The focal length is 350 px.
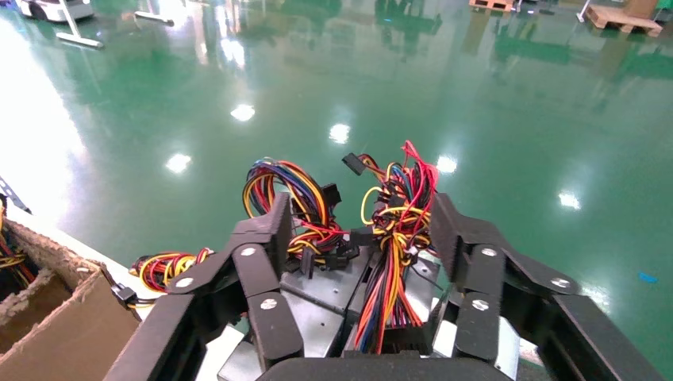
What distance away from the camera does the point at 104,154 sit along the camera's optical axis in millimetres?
1911

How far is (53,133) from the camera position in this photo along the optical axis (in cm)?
201.8

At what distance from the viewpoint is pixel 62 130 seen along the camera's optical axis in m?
2.044

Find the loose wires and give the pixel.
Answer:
[389, 262]

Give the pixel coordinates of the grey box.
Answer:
(317, 293)

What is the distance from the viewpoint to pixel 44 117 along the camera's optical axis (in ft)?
7.003

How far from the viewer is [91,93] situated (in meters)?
2.408

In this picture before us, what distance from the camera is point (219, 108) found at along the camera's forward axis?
94.17 inches

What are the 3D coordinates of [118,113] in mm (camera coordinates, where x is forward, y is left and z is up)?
(2245, 1439, 531)

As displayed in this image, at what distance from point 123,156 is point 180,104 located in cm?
64.7

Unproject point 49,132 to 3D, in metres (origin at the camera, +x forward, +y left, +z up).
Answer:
(2.016, 1.701, 0.361)

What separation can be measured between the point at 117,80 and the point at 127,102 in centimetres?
40.3

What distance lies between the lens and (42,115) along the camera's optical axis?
2.154m

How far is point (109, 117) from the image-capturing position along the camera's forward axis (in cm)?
219.3
